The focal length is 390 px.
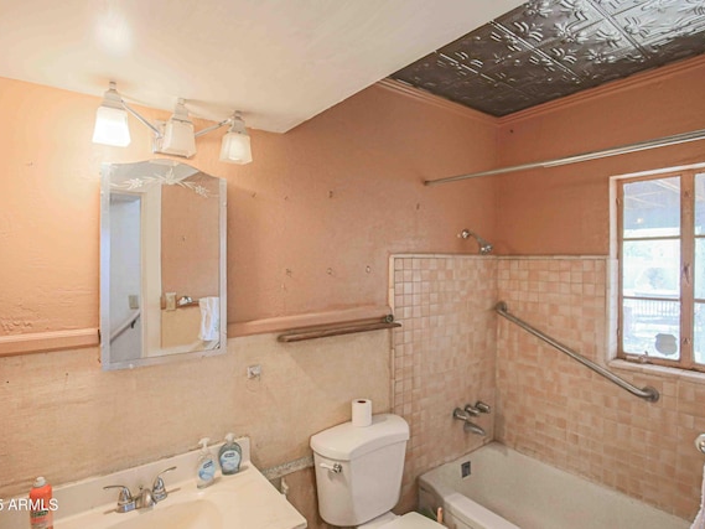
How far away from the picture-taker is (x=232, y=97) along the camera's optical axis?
1366 mm

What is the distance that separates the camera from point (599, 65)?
190cm

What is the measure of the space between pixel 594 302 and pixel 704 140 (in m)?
0.93

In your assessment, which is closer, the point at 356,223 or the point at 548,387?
the point at 356,223

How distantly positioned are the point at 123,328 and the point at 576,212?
2335 millimetres

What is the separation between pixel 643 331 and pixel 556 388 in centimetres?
57

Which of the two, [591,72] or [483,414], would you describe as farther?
[483,414]

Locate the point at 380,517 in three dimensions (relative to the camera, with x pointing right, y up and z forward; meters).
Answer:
(0.13, -1.16, 1.79)

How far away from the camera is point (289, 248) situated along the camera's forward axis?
177 centimetres

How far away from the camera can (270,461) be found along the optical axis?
171cm

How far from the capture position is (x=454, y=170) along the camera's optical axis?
2413 mm

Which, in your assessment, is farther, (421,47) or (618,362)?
(618,362)

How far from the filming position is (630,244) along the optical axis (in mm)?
2107

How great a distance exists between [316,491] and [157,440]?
0.77 metres

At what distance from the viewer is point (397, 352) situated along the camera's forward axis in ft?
6.95

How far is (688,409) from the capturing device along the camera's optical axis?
5.95ft

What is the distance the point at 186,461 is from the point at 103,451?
0.92 ft

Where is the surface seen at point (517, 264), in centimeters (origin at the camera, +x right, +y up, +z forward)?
(108, 0, 253)

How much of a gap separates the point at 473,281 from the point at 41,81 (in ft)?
7.34

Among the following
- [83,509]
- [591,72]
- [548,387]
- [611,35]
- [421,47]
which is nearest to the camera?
[421,47]

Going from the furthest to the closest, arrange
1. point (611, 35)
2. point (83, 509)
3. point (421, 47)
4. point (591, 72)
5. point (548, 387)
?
point (548, 387) > point (591, 72) > point (611, 35) > point (83, 509) > point (421, 47)

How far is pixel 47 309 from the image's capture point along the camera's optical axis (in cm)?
129

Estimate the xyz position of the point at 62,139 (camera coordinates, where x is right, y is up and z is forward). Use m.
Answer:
(-0.94, 0.41, 1.31)
